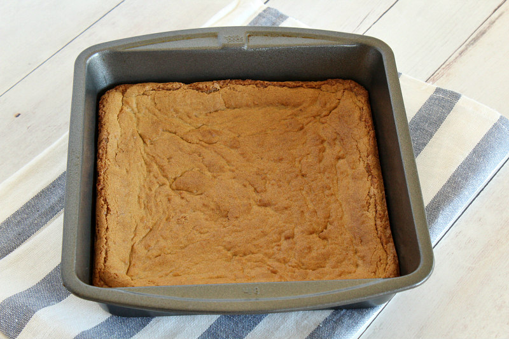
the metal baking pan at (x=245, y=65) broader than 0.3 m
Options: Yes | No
No
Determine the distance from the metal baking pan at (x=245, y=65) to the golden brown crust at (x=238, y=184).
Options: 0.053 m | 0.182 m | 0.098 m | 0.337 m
0.098 m
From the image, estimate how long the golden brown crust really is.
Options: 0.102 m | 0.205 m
0.205 m
